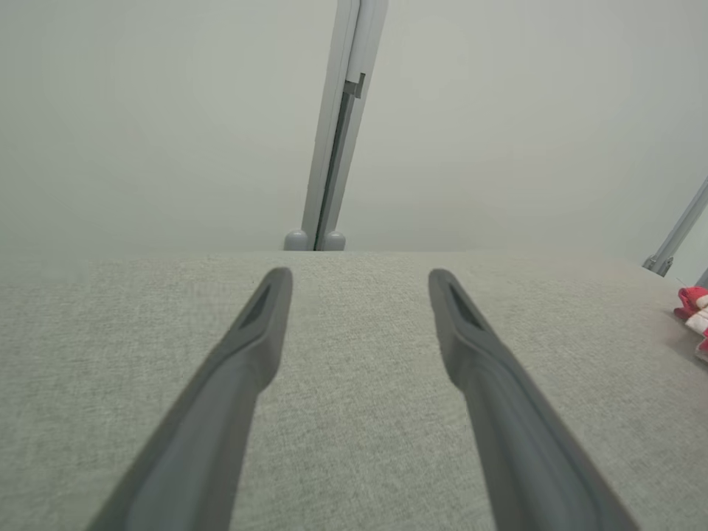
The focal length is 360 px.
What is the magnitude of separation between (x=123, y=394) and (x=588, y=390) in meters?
0.264

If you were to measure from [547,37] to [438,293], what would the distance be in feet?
2.256

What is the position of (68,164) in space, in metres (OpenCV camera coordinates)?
(-0.374, -0.132, 0.473)

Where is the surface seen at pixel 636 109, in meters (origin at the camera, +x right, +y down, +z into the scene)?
(0.603, -0.333, 0.713)

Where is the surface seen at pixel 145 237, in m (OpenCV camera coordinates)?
(-0.314, -0.043, 0.554)

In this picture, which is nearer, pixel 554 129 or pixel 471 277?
pixel 471 277

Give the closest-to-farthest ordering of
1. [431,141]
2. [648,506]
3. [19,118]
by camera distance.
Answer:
[648,506] → [19,118] → [431,141]

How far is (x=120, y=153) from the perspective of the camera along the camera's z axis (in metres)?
0.485

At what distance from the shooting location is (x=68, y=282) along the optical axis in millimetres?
239

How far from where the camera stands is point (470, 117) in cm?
61.1

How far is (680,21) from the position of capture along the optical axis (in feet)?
2.050

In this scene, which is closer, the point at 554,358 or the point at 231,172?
the point at 554,358

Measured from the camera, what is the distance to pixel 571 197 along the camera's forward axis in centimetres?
79.5

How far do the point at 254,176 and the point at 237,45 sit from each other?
0.178 meters

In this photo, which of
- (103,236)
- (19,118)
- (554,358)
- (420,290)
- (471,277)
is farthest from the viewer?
(103,236)

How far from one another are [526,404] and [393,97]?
1.870 feet

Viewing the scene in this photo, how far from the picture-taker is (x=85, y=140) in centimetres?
46.4

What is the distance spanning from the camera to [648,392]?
236 millimetres

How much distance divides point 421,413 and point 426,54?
0.532m

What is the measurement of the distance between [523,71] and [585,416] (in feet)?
1.954

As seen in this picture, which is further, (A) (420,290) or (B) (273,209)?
(B) (273,209)

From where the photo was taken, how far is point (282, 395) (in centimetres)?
18.3

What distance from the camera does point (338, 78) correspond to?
1.696ft
